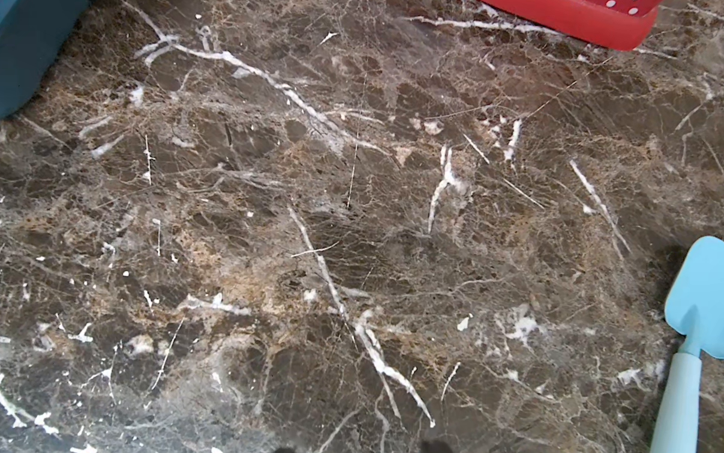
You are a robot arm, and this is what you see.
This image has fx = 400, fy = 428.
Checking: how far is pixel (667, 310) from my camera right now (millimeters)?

315

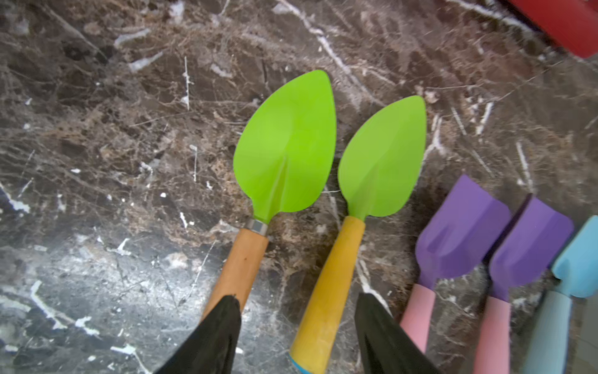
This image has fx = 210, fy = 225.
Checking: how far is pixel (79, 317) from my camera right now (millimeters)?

133

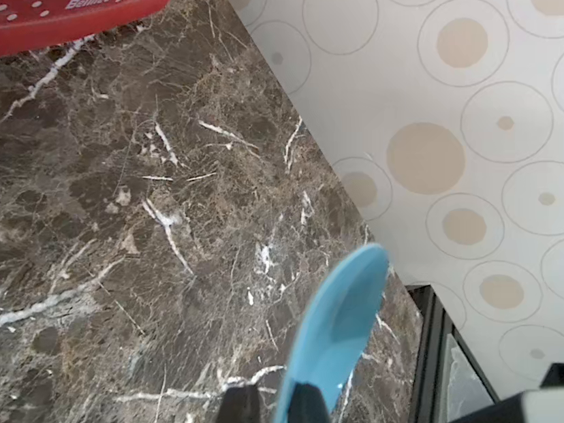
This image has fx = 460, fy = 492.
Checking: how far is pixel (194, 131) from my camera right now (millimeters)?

441

